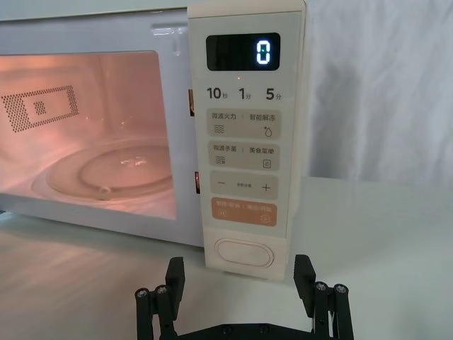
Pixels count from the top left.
Input: Checking: how far is the display at (x=233, y=52) from my camera right now (meters)? Answer in a sentence.
Output: In camera coordinates, the display at (x=233, y=52) has a depth of 0.19 meters.
Input: How long is the button at (x=248, y=253), measured along its longest visible side (meters)? Answer in a sentence.
Output: The length of the button at (x=248, y=253) is about 0.06 meters.
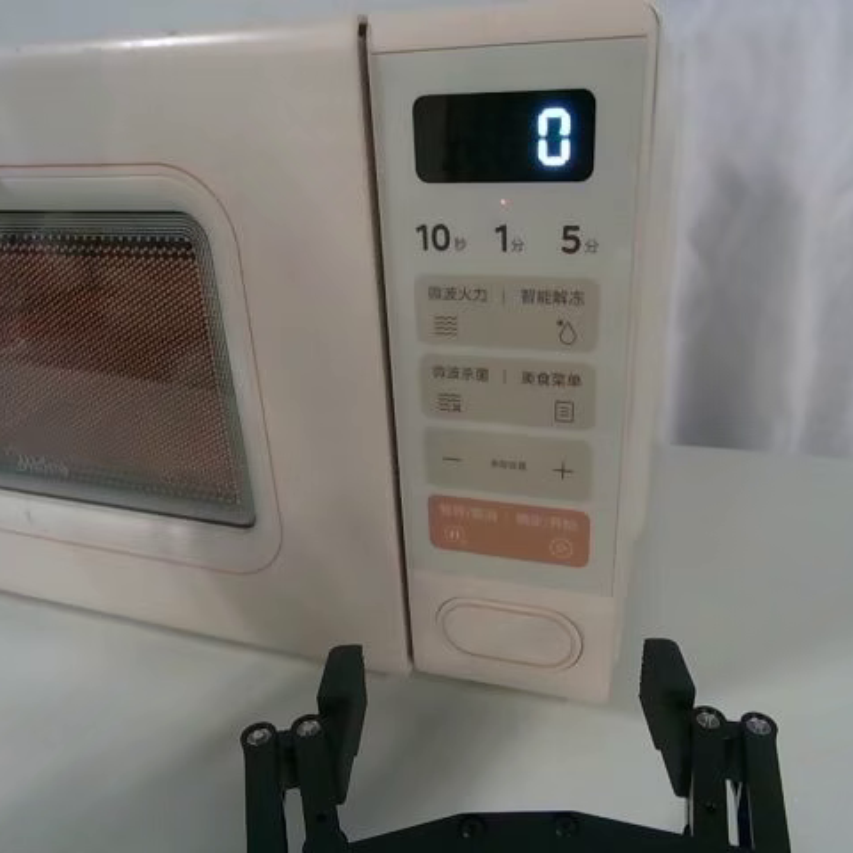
Input: Checking: how far is the button at (x=519, y=635) from my camera right now (meters)? Answer in a sentence.
Output: In camera coordinates, the button at (x=519, y=635) has a depth of 0.27 meters.
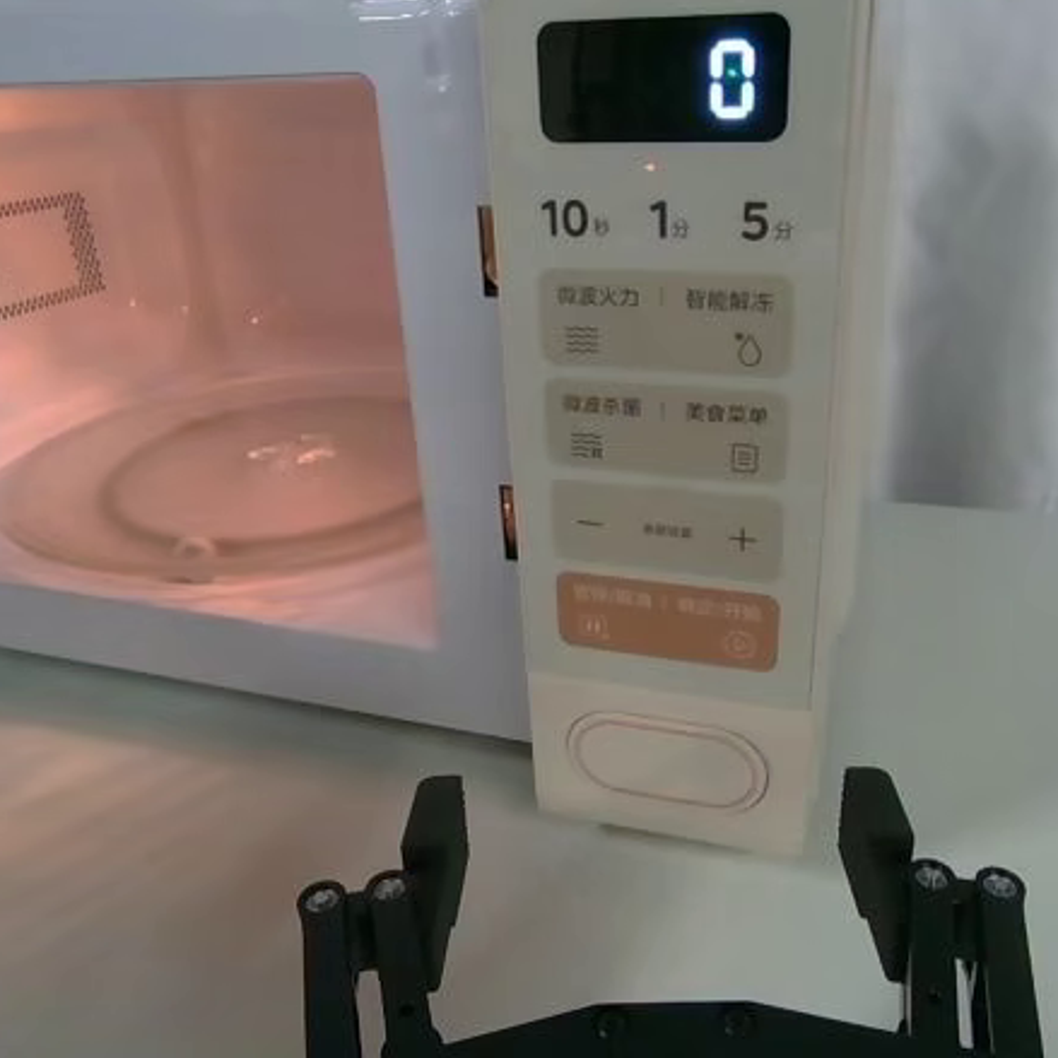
Input: Checking: how far is the display at (x=635, y=80) from my camera right now (meters)? Answer in a sentence.
Output: In camera coordinates, the display at (x=635, y=80) has a depth of 0.19 meters.
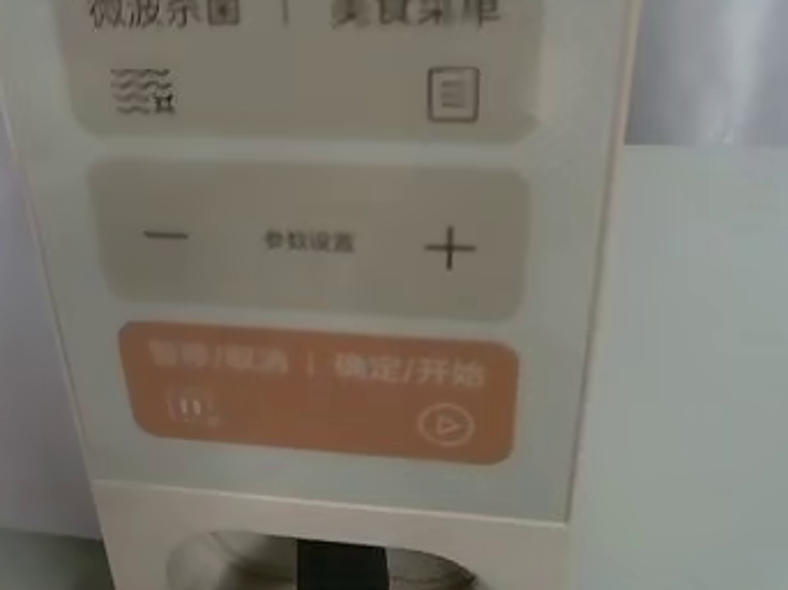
Input: Checking: how far is the button at (x=395, y=240) from my camera right now (meters)? Answer in a sentence.
Output: In camera coordinates, the button at (x=395, y=240) has a depth of 0.12 meters.
